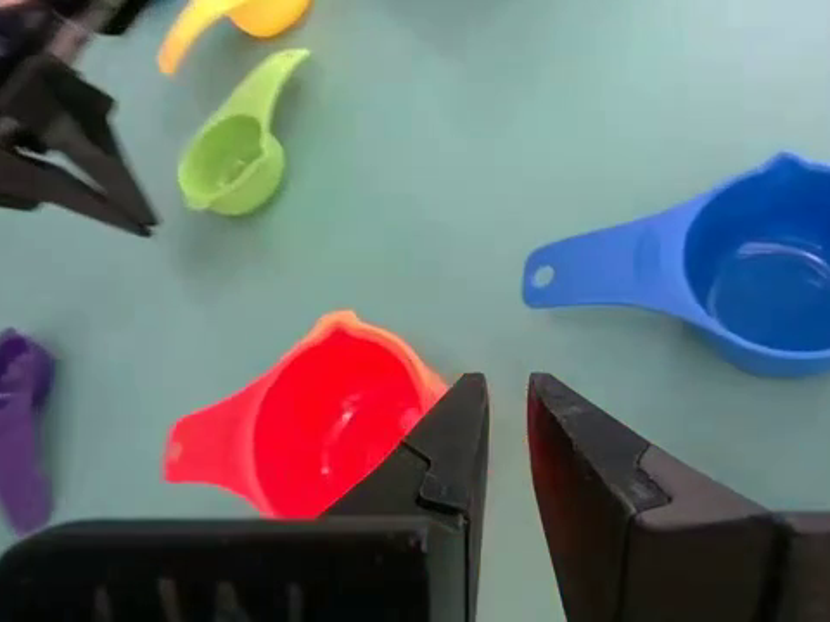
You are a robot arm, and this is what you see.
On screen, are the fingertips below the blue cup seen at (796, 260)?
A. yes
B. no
A
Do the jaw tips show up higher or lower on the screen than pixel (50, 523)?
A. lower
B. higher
B
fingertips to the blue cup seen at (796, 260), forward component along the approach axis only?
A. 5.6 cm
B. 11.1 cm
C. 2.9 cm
B
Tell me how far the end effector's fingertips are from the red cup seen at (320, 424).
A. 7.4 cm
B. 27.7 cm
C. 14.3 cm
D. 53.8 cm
C
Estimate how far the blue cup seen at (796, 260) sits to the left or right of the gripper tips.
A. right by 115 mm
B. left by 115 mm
A
